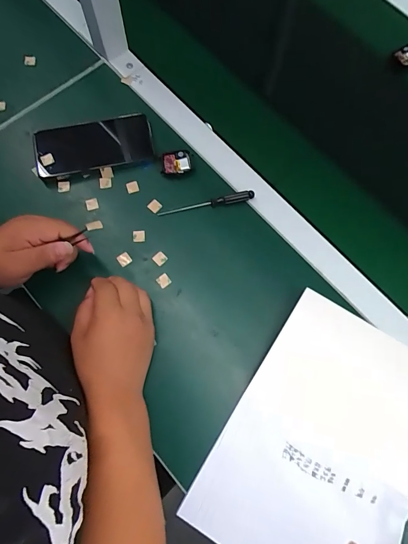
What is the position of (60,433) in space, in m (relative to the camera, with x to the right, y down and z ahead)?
(-0.113, 0.126, 0.267)

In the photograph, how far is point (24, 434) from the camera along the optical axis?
23.6cm

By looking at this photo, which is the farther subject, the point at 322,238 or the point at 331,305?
the point at 322,238

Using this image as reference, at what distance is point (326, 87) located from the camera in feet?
2.138

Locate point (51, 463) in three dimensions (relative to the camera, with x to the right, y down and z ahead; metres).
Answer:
(-0.109, 0.136, 0.243)

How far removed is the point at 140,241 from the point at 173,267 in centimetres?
5.8

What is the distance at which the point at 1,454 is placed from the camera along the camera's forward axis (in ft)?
0.701

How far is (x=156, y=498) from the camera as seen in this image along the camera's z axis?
33.4 cm

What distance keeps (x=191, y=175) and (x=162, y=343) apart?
235mm

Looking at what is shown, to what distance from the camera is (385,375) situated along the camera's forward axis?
0.406 m

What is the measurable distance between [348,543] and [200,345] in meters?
0.258

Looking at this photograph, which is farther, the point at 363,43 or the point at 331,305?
the point at 363,43

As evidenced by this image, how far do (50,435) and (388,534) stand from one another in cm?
35.7

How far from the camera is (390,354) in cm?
40.6

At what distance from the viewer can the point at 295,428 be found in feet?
1.316

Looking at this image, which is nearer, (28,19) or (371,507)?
(371,507)

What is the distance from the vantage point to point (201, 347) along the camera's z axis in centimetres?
42.4

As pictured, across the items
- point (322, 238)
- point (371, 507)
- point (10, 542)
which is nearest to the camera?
point (10, 542)

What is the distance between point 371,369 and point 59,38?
2.254ft

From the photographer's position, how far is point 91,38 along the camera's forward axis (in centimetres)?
53.7

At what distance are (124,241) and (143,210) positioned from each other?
0.051m

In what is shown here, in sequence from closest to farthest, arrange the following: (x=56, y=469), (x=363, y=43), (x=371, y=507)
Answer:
(x=56, y=469), (x=371, y=507), (x=363, y=43)

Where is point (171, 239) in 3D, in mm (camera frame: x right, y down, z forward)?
(-44, -44, 462)
